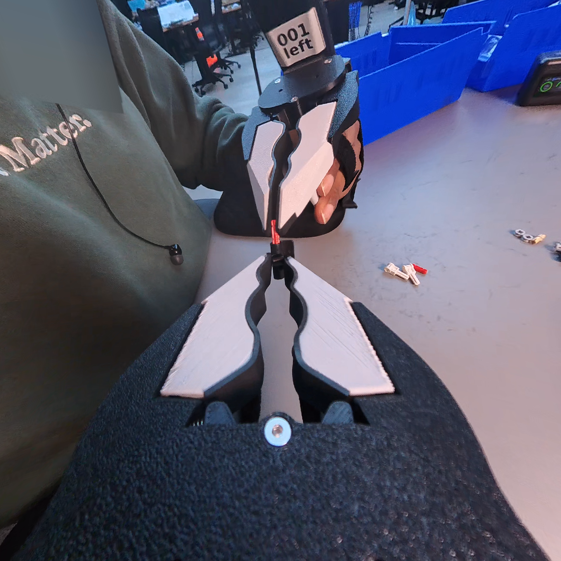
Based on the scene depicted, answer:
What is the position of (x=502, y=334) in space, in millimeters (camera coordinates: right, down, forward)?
(174, 42, 184)

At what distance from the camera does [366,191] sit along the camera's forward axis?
0.332m

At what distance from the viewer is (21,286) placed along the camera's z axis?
14.5 cm

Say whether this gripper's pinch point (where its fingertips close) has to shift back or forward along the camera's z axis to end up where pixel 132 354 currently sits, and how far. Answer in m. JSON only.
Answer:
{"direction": "forward", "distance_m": 0.045}

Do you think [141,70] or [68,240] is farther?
[141,70]

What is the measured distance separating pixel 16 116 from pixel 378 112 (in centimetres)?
42.8

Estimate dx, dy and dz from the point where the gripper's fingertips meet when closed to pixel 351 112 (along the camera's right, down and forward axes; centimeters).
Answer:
(4.7, -9.6, 0.2)

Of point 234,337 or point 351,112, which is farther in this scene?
point 351,112

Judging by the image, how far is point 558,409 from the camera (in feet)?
0.495

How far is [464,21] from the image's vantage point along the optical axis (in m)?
0.512

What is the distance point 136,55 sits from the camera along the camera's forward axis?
0.884ft

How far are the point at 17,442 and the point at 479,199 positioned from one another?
47.2 cm

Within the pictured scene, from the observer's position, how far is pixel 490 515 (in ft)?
0.143

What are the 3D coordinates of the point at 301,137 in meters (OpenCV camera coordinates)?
(0.014, -0.096, 0.159)

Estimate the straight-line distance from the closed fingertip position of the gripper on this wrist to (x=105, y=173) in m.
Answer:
0.178

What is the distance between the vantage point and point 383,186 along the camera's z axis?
331 millimetres

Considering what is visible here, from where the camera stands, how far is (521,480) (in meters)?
0.135

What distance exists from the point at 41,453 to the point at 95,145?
0.240m

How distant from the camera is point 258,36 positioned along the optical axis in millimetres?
4811

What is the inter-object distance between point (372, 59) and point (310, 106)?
51.7 cm

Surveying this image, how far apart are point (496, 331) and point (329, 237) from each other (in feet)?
0.582

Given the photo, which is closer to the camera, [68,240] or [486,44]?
[68,240]

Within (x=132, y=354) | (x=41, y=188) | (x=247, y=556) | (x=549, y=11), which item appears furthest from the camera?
(x=549, y=11)

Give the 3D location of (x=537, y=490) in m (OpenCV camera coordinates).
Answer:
(0.143, 0.117, 0.131)

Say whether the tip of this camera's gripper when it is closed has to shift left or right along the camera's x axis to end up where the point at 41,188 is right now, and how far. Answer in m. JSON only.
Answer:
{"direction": "left", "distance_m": 0.163}

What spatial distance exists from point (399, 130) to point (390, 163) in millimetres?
120

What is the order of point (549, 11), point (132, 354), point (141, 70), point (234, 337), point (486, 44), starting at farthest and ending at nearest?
point (486, 44), point (549, 11), point (141, 70), point (132, 354), point (234, 337)
